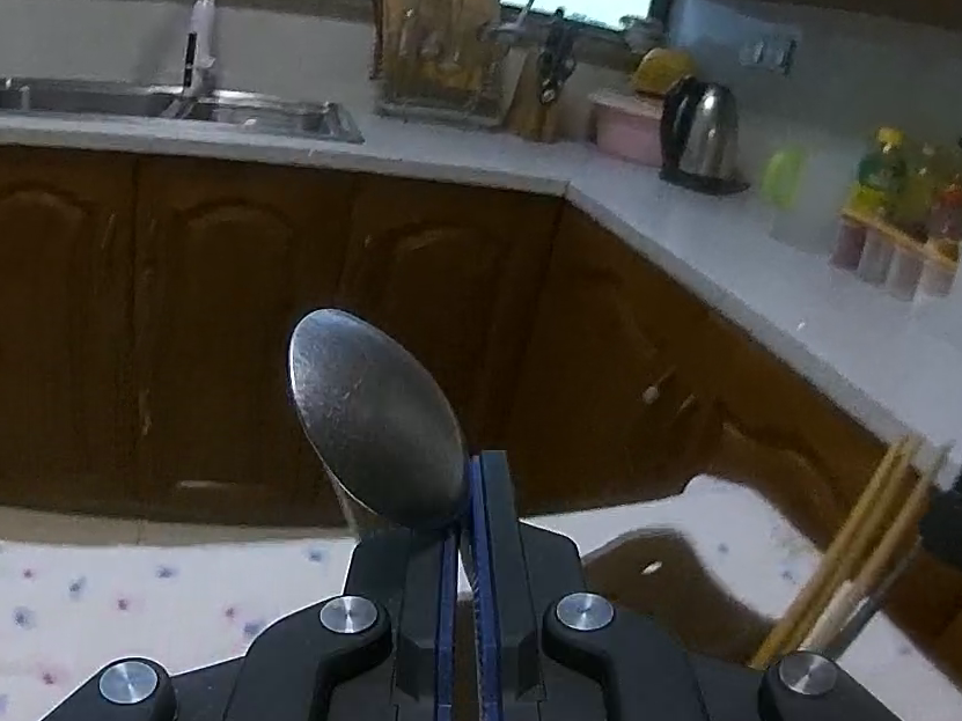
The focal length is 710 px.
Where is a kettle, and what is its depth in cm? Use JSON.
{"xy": [698, 112], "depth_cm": 135.2}
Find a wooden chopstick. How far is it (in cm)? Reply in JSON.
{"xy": [891, 468], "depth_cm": 22.5}
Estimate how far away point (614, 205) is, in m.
1.098
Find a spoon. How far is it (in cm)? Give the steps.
Position in the image: (377, 420)
Edge pixels: (323, 309), (431, 529)
Span in the image = √((431 − 323)² + (529 − 309)²) = 245 px
True span ≈ 3.7 cm
Depth = focal length × true span ÷ span in the image = 710 × 3.7 ÷ 245 = 10.7 cm
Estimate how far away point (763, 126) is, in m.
1.521
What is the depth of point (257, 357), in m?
1.197
